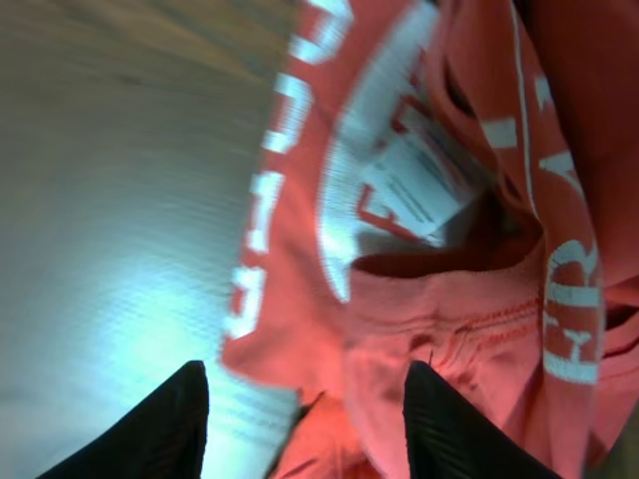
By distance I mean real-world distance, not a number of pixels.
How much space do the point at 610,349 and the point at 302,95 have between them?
0.506 feet

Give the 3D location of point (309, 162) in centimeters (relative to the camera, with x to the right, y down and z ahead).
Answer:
(-0.4, -2.9, 16.4)

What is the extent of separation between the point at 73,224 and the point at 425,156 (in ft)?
0.528

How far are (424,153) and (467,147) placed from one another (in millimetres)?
15

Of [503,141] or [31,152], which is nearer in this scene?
[503,141]

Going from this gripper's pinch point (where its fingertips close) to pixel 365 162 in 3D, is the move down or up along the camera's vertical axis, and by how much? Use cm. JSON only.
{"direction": "up", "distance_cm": 6.2}

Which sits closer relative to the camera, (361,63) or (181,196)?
(361,63)

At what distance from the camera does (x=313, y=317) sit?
0.578 feet

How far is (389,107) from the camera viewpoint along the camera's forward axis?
157mm

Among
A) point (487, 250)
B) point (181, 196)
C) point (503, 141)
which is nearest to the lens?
point (503, 141)

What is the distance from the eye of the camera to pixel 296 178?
16.6cm

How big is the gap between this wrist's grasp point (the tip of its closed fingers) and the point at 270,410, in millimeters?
136

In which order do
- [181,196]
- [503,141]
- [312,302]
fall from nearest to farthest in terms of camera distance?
[503,141] → [312,302] → [181,196]

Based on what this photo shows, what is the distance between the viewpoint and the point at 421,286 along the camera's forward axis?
5.69 inches

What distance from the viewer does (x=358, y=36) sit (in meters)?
0.158

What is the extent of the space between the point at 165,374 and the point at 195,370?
0.143 metres

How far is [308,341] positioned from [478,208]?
0.085 metres

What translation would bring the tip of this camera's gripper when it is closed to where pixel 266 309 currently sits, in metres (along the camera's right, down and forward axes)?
(-0.019, -0.006, 0.081)

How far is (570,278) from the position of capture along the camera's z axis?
129 mm

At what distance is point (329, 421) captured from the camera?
0.681ft

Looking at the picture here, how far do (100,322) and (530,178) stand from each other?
19.6cm

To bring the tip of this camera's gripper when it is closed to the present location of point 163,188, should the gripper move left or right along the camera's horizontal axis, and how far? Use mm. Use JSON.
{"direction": "left", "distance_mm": 69}

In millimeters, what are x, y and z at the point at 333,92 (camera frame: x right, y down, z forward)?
(5, -54, 160)

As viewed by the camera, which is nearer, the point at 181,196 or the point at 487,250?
the point at 487,250

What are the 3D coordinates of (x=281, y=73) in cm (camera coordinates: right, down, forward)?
(-1.7, -7.3, 19.0)

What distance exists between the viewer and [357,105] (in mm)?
158

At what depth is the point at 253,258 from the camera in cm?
17.5
